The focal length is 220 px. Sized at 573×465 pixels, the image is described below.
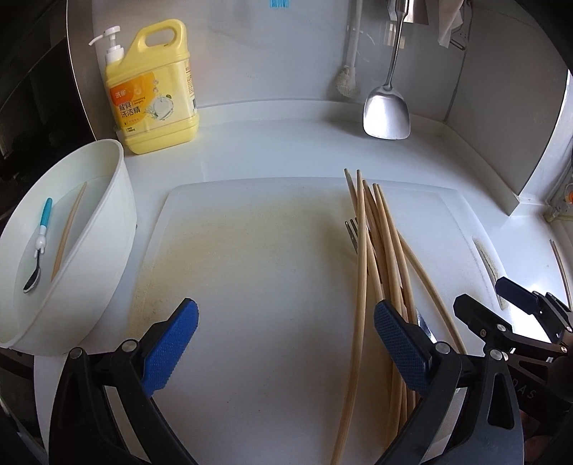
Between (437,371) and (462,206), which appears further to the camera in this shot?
(462,206)

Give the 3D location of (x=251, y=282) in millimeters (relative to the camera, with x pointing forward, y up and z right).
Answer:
(160, -32, -26)

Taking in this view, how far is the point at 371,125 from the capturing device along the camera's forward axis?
312 millimetres

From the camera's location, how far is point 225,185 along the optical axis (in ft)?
0.747

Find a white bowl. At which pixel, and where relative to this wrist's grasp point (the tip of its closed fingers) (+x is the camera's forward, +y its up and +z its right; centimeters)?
(100,268), offset (-0.7, 1.2, -14.5)

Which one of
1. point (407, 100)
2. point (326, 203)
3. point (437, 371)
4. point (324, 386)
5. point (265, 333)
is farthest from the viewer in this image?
point (407, 100)

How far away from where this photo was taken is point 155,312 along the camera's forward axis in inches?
5.56

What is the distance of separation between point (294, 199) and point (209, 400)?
18.8 centimetres

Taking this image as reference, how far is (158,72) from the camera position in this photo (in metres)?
0.200

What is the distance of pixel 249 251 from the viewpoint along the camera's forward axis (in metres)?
0.176

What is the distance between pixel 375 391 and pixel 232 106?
0.435 meters

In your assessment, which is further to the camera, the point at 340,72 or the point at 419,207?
the point at 340,72

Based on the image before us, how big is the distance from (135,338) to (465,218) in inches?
14.62

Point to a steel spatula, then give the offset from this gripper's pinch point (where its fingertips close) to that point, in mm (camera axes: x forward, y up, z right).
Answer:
(386, 114), offset (166, 243, 167)

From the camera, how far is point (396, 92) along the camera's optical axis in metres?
0.279

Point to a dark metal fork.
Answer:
[352,233]

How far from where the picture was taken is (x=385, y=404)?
10.4cm

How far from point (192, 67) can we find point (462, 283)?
483 millimetres

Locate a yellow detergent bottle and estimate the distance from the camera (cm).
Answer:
(153, 89), 21.8 cm

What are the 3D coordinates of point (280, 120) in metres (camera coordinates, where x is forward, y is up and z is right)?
(0.361, 0.219, -0.010)

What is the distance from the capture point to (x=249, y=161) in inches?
10.73

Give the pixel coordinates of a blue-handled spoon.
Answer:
[39,250]

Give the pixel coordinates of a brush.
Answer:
(347, 82)
